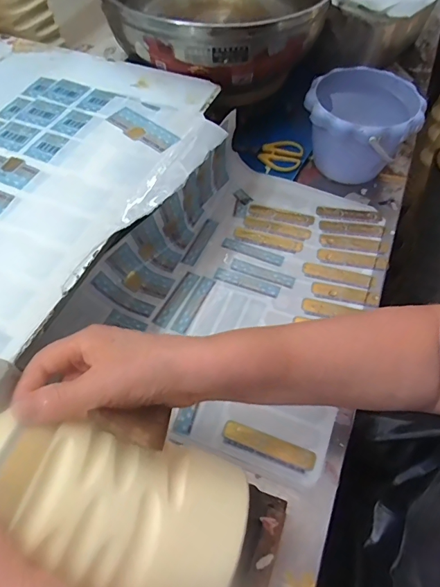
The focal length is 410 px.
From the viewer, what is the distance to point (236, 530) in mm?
281

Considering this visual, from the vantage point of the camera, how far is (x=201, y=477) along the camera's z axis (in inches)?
11.28

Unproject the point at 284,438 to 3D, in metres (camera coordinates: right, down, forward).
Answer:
(0.065, 0.147, 0.414)

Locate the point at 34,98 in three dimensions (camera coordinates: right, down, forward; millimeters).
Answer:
(-229, -241, 521)

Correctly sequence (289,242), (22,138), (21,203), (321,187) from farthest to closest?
(321,187) > (289,242) > (22,138) > (21,203)

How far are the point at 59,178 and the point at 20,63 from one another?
0.826 ft

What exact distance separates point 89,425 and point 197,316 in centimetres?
23.4

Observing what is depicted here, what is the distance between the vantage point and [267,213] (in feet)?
1.91

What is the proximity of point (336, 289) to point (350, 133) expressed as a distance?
0.641 ft

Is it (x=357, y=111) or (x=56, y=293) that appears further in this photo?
(x=357, y=111)

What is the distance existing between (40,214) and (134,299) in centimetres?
14.5

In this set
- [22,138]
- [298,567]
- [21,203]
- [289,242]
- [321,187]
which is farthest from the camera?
[321,187]

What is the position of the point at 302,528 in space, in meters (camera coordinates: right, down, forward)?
(0.076, 0.216, 0.375)

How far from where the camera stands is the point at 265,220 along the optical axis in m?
0.57

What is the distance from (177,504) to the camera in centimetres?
26.7

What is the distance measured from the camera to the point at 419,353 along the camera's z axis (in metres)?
0.32

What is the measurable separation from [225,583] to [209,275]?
0.33 m

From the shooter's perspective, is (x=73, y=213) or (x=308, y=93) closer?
(x=73, y=213)

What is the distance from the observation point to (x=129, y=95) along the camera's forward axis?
51.3 cm

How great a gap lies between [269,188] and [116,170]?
250 mm

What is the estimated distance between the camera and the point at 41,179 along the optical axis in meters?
0.44

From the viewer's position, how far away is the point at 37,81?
0.54 m

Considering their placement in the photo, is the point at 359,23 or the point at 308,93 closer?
the point at 308,93
